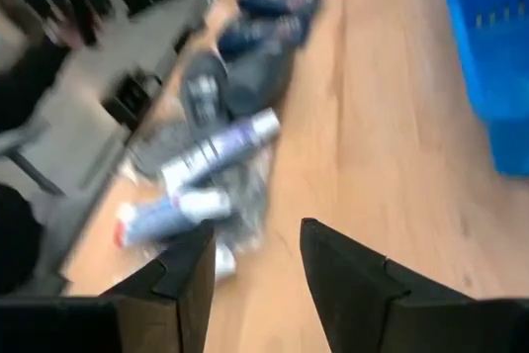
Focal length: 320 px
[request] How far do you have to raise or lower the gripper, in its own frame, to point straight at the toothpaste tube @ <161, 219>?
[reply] 1.9 inches down
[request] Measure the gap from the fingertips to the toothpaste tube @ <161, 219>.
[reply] 4.9 inches
